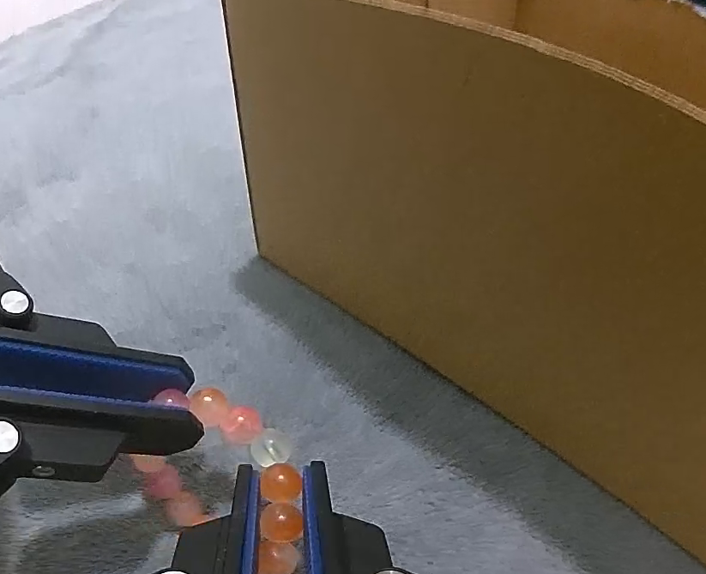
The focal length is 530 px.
Q1. Tell me the distance from the viewpoint to the spot at x=561, y=316. (Unit: cm) Just the number.
A1. 12.0

Q2. Work out how far the spot at x=451, y=313 is from the camera's viewpoint. (Unit: cm) Just the number.
A2. 15.0

Q3. What depth would a depth sensor at the camera report for the spot at x=238, y=226, in cm? Just the number.
A3. 22.8

Q4. The spot at x=543, y=482 — depth, in cm? Just the number.
A4. 14.3

Q5. What is the distance between the camera and the spot at x=570, y=12, in cm? Just the number.
A5. 26.0

